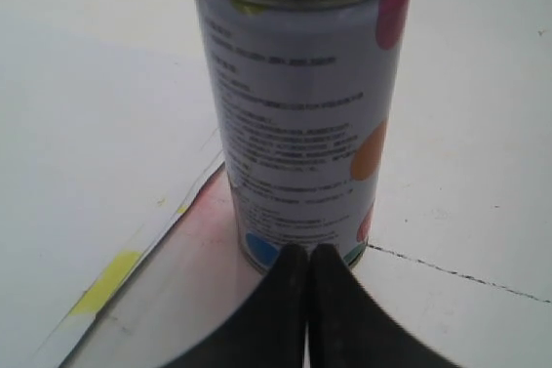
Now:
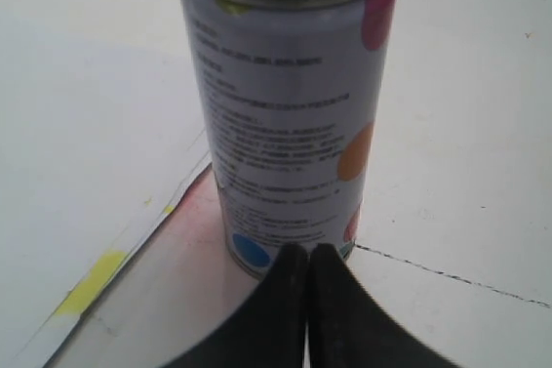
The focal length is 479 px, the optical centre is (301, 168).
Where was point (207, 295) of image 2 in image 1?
[220, 294]
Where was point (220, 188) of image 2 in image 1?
[234, 188]
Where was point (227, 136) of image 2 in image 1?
[241, 136]
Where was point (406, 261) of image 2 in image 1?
[419, 261]
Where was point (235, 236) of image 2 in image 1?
[248, 236]
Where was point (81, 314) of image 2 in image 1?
[96, 314]
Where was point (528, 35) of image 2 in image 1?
[541, 34]
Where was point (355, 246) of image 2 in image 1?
[368, 246]
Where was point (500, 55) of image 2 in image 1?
[513, 53]
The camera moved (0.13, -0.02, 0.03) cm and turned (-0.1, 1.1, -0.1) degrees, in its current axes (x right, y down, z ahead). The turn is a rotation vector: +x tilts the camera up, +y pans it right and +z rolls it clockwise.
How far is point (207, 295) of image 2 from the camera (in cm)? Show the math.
In image 1: (220, 294)
Lens distortion: small
Corrected for the turn = (220, 294) rotated by (0.1, -1.1, 0.1) degrees = (210, 293)
Shift in x = 210 - 207 = 3 px, too small to triangulate
Estimated depth ≈ 20.3 cm
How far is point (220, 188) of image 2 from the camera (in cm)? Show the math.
In image 1: (234, 188)
Lens distortion: small
Corrected for the turn = (234, 188) rotated by (0.1, -1.1, 0.1) degrees = (225, 187)
Shift in x = 225 - 220 = 5 px, too small to triangulate
Estimated depth ≈ 18.2 cm
